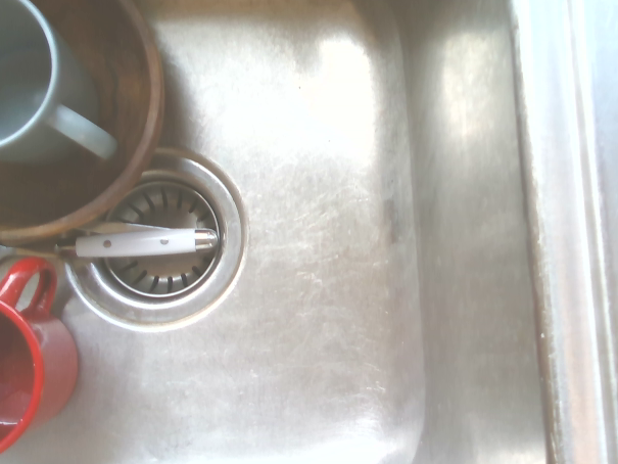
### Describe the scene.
This is a view down into a scratched stainless steel sink, with bright light reflecting off the metal. A wooden bowl with a grayish-blue mug in it is at the upper left, and a red mug is at the lower left. A slim white-handled item with metal ends lies across the drain.

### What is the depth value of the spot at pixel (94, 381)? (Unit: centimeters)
39.8 cm

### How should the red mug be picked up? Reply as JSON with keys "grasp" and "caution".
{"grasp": "Grip it by the handle or rim and lift it straight up", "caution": "Avoid knocking it against nearby items or the sink, as it may chip"}

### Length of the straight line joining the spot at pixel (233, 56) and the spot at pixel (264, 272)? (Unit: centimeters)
14.3 cm

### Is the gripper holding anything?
No gripper fingers are visible, and nothing appears to be held.

